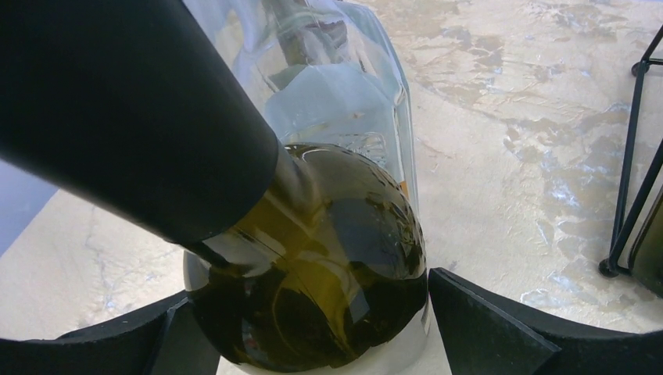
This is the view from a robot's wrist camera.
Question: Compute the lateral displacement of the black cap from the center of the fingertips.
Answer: Estimate: 2.5 centimeters to the left.

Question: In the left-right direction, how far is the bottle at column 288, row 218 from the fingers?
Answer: Roughly 1.0 centimeters to the left.

